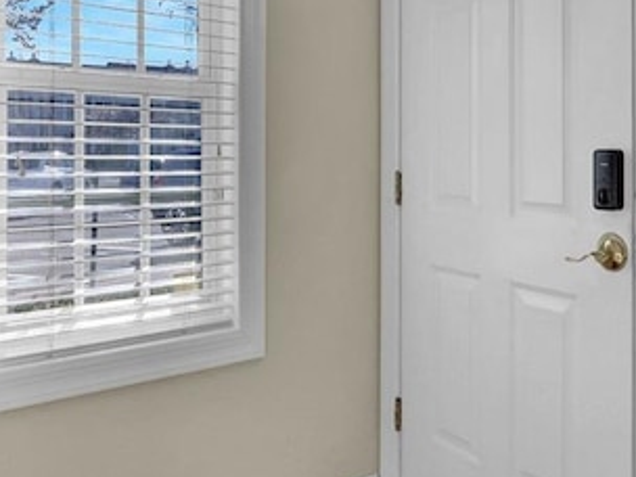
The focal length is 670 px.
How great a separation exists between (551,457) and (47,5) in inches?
70.2

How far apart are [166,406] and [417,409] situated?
814 millimetres

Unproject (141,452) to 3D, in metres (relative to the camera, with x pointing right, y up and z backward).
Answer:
(-0.48, -0.58, -2.02)

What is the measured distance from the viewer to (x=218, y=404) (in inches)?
84.0

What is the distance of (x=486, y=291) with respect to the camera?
1.99 meters

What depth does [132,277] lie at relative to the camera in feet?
6.40

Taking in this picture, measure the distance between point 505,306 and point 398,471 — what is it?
81cm

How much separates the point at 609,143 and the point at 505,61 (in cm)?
41

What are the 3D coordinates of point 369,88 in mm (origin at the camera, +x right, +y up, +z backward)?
(179, 520, -2280)

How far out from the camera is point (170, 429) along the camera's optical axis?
2058 mm

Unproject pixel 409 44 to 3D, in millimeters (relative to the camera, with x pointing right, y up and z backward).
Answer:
(304, 645, -2165)

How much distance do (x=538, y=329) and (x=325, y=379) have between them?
0.79 meters

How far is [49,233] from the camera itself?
181 cm

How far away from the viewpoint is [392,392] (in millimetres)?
2403

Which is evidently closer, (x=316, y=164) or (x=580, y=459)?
(x=580, y=459)

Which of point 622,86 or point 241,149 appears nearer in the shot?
point 622,86

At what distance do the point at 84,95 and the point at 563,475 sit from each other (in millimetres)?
1615

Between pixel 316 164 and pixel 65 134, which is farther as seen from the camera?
pixel 316 164

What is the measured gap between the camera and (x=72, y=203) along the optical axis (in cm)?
183

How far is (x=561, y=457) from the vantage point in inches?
71.6

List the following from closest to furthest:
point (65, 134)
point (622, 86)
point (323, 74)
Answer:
1. point (622, 86)
2. point (65, 134)
3. point (323, 74)

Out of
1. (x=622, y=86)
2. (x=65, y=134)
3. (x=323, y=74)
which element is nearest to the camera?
(x=622, y=86)

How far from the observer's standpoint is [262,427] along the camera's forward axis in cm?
222
